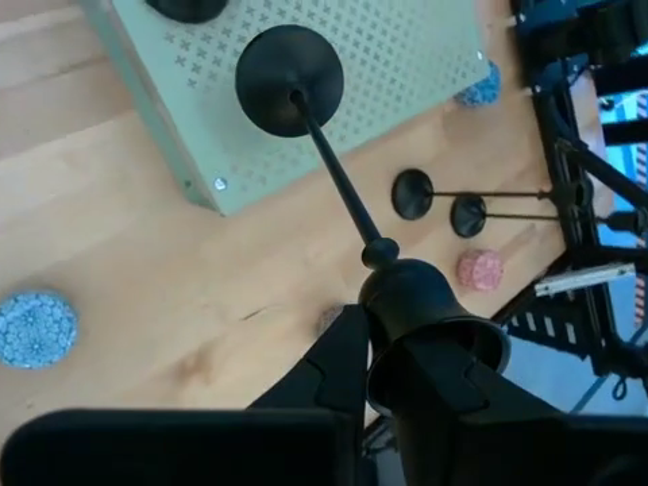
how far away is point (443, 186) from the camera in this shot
Somewhere near 62.6cm.
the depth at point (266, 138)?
The depth is 33.6cm.
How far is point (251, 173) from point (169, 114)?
roughly 7.0cm
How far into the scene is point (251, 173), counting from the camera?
About 33.2cm.
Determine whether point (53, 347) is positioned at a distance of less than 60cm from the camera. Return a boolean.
True
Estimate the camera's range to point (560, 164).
The depth is 73.6cm.
